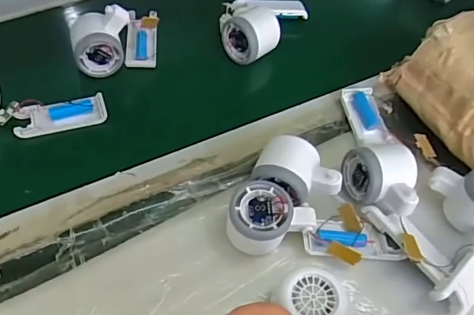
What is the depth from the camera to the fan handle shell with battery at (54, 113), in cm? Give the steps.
Opposite edges: (12, 129), (107, 110)
Actual size across the line of sight: about 11.3 cm
Size in pixels = sqrt((107 - 12)^2 + (129 - 110)^2) = 97 px
Focal length: about 420 px
Distance from the camera = focal length * actual size / size in pixels = 420 * 11.3 / 97 = 48.9 cm
